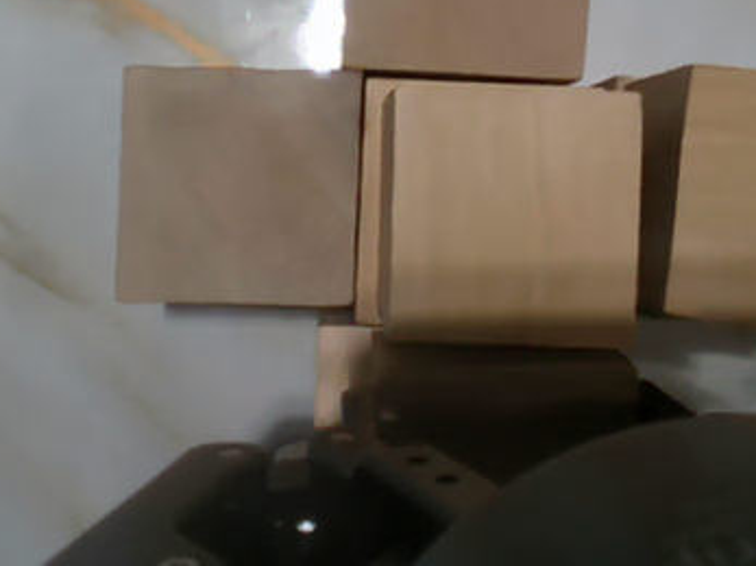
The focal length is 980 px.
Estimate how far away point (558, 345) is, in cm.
19.3
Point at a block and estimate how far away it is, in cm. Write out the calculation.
Location: (238, 151)
Opposite edges: (120, 182), (355, 191)
Apparent size = sqrt((355 - 120)^2 + (191 - 182)^2) = 235 px
Actual size: about 5.7 cm
Depth = focal length * actual size / apparent size = 980 * 5.7 / 235 = 23.8 cm
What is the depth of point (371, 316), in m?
0.24
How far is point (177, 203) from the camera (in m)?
0.24
